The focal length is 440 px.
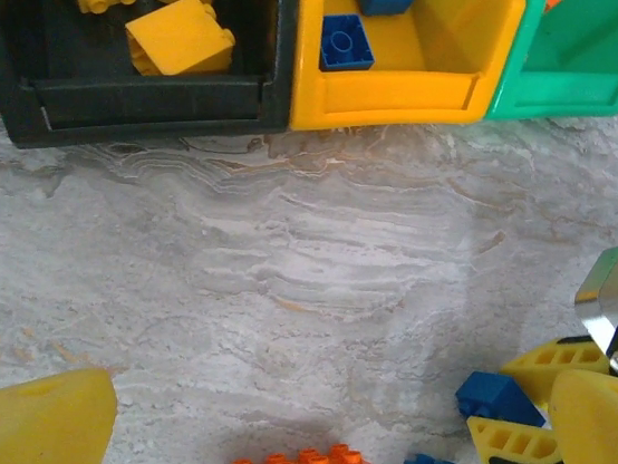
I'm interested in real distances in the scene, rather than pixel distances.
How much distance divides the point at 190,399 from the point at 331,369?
7.2 cm

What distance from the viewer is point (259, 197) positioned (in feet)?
0.783

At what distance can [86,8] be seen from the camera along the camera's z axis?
227 mm

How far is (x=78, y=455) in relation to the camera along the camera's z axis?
0.274ft

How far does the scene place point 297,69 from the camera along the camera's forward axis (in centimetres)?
20.0

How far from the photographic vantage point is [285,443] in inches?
8.49

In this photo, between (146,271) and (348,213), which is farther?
(348,213)

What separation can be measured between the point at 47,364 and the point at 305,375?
0.388 feet

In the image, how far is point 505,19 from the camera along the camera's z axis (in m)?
0.219

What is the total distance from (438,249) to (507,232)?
0.054 meters

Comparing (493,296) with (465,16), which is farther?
(493,296)

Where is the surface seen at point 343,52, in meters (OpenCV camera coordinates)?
(0.019, -0.100, 0.242)

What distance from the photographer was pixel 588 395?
0.078 m

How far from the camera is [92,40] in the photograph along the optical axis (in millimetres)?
229

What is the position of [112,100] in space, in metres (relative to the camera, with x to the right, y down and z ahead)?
(-0.084, -0.056, 0.188)

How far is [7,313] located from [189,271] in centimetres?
7.9

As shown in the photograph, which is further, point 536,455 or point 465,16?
point 465,16
